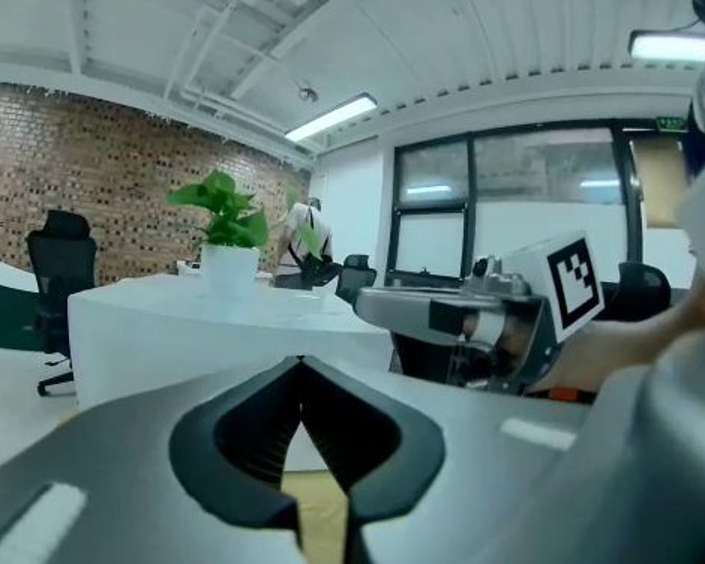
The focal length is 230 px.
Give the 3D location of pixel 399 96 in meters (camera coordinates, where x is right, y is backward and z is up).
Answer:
(0.624, -2.089, 2.035)

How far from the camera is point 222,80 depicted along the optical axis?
1.63 metres

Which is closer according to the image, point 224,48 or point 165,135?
point 224,48

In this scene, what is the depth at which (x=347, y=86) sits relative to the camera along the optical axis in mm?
1934

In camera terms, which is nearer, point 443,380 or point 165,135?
point 443,380

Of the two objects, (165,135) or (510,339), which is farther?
(165,135)

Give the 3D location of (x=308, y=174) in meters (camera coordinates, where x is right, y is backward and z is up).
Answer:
(-0.678, -3.374, 1.738)

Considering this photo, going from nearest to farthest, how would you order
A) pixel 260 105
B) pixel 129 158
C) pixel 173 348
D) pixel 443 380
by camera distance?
pixel 443 380, pixel 173 348, pixel 129 158, pixel 260 105

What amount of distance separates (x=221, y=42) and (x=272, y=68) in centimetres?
57.1

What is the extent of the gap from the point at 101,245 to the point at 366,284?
9.165ft

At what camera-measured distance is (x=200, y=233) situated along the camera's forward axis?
7.286ft

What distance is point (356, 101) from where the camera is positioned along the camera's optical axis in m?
1.66

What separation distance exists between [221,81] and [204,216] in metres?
1.62

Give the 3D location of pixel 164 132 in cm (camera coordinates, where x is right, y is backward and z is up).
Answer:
(-201.5, -162.0, 161.6)

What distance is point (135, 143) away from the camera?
141.5 cm

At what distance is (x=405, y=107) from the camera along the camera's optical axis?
7.460 ft

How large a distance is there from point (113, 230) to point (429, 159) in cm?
364.4

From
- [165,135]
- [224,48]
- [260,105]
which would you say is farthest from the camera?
[260,105]

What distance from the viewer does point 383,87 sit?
1959 mm

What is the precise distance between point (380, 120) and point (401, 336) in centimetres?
309.8

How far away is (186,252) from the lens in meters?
2.13

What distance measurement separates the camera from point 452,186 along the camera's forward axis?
7.940 ft

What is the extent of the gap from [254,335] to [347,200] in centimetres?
294.9
